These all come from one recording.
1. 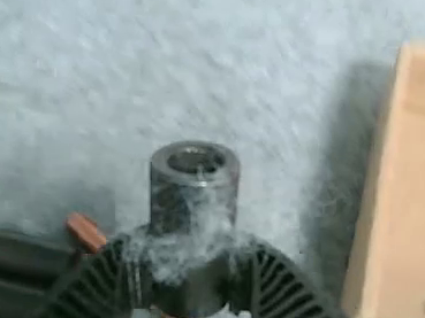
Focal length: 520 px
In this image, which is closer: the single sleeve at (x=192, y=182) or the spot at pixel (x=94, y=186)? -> the single sleeve at (x=192, y=182)
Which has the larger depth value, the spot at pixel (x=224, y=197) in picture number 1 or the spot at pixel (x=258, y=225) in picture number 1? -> the spot at pixel (x=258, y=225) in picture number 1
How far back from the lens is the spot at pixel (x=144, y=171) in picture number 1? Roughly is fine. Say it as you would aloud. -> two hundred fifty-one millimetres
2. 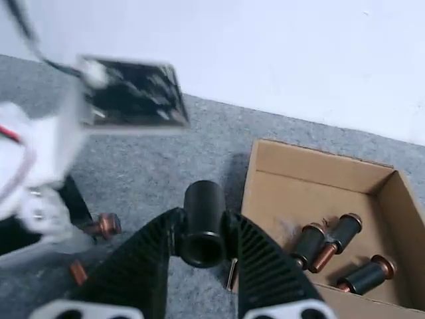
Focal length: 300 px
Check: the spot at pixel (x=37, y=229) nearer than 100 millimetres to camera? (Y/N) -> N
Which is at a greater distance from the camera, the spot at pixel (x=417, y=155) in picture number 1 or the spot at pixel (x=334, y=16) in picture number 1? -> the spot at pixel (x=334, y=16) in picture number 1
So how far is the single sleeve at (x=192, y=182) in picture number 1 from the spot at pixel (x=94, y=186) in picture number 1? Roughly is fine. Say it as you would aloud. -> one hundred forty-five millimetres
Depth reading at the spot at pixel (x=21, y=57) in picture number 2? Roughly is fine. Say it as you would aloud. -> four hundred ninety-six millimetres
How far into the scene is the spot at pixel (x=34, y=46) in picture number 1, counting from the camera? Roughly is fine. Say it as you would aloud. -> two hundred ninety-five millimetres
